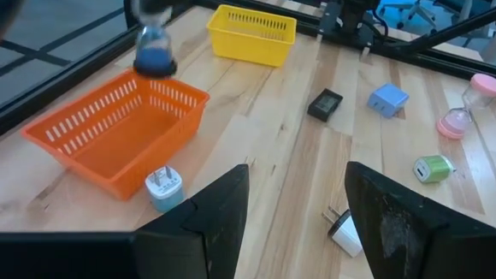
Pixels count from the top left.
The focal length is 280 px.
Query: If a radar at the camera scanned the scene, which of the black timer at pixel x=323, y=104 or the white plug at pixel x=343, y=232 would give the longer echo delay?
Result: the black timer
Query: Suppose a depth sensor read the white plug at pixel x=343, y=232 as exactly as far away as the blue block at pixel x=388, y=98, and the reading for the blue block at pixel x=388, y=98 was accurate. Was the reading for the white plug at pixel x=343, y=232 too high or too low?
Result: too high
Query: After applying np.flipud to the image, which would appear lower, the white plug at pixel x=343, y=232 or the black timer at pixel x=323, y=104?
Result: the black timer
